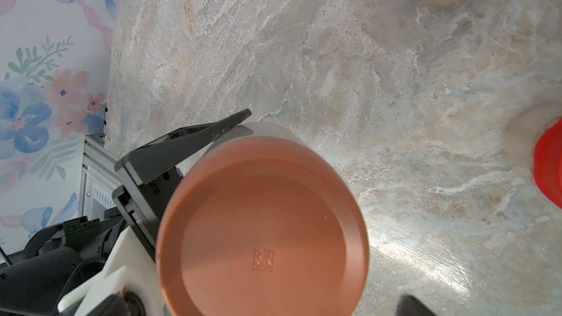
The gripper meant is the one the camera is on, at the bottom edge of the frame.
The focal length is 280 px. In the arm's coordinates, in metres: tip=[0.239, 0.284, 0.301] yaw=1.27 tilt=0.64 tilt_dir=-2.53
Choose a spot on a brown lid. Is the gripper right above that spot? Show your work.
Brown lid: at (262, 250)
Spot straight below the gripper: (278, 296)
Offset right in the picture ≈ -0.004 m
Offset up in the picture ≈ 0.017 m
Picture right, in the arm's axes = (cos(yaw), sin(yaw)) = (cos(1.27), sin(1.27)) = (0.296, 0.955)
Picture up, in the arm's axes = (-sin(yaw), cos(yaw)) = (-0.955, 0.296)
Move = offset right · picture right + offset up · picture up = -0.004 · (0.296, 0.955) + 0.017 · (-0.955, 0.296) = (-0.017, 0.001) m
Target = tip + move = (0.239, 0.284) + (-0.017, 0.001) = (0.222, 0.285) m
Length of the move = √((-0.017)² + 0.001²) = 0.017 m
Lined up (within 0.02 m)? 0.017 < 0.02, so yes
